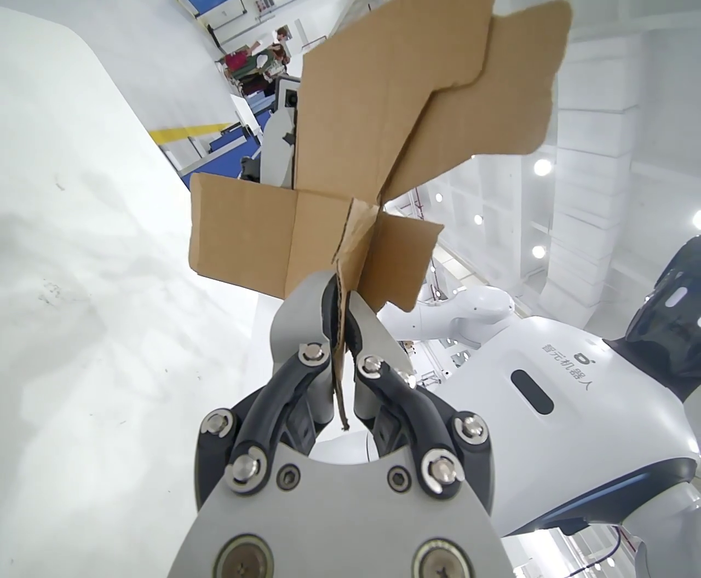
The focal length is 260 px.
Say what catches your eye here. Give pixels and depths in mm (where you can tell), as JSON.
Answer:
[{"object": "carton", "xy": [350, 109]}, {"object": "table", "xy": [82, 246], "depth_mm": 270}]

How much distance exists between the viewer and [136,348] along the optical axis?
0.938 ft

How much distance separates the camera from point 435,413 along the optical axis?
7.4 centimetres

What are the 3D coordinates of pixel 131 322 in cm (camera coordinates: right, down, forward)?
(-24.2, 3.1, 29.3)

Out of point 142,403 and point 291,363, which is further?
point 142,403

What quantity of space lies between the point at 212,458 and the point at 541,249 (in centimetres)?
621.4

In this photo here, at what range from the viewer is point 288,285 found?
0.178 metres

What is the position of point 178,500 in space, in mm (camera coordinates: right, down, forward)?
(-166, 209, 252)

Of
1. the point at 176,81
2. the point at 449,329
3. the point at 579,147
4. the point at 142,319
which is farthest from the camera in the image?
the point at 579,147

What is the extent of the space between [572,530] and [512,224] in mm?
5584

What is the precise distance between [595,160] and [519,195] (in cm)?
110.8

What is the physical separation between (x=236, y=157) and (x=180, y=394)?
3.263 feet

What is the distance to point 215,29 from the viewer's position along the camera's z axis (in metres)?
4.752

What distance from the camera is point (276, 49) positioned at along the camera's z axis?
479.5 centimetres

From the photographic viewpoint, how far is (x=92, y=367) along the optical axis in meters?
0.232

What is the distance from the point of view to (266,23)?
15.780ft

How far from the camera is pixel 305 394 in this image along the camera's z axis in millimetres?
84
